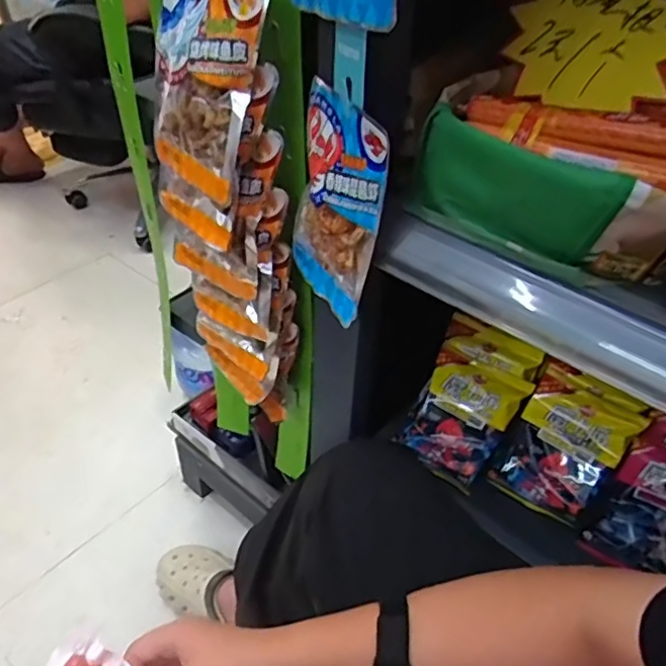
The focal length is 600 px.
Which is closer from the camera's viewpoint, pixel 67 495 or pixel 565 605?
pixel 565 605

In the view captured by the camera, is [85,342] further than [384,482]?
Yes

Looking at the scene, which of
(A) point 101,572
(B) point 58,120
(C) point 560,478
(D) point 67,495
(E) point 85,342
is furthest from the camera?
(B) point 58,120

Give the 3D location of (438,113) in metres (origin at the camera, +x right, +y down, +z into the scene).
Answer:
(0.070, -0.147, 0.427)

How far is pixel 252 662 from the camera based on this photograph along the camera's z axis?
42.1cm

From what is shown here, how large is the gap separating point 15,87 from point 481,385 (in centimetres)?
162.9

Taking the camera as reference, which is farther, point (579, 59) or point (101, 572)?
point (101, 572)

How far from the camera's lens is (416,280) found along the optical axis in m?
0.46

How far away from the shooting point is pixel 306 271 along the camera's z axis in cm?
55.6

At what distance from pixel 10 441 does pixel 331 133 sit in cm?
108.5

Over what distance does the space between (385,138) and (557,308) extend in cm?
16.2

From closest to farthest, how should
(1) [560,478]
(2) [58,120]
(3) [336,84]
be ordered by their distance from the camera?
(3) [336,84] < (1) [560,478] < (2) [58,120]

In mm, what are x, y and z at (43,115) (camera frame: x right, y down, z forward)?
(-837, -617, 1731)

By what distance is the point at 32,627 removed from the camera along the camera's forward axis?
91.9 cm

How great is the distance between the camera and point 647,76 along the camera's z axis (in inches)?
17.13

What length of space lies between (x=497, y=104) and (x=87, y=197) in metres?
1.84

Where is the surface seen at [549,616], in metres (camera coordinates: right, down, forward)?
(0.144, 0.191, 0.395)

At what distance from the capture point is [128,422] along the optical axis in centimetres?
125.3

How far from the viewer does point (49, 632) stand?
36.09 inches

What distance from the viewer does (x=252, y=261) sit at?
0.57 metres

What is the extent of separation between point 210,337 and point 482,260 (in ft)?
1.20

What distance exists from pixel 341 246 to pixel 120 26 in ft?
1.10

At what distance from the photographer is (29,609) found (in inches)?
36.99
